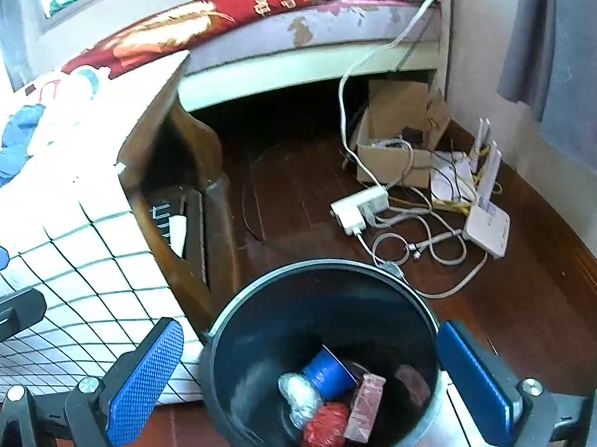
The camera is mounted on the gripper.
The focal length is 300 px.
Let's figure out how wide the power strip is. About 81 mm
Is the bed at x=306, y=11 nearer the camera than the dark round bin, or is it the reverse? The dark round bin
Which is more close to camera, the red crumpled ball or the blue cup? The red crumpled ball
I'm trying to tell which is farther from the camera, the cardboard box or the white router. The cardboard box
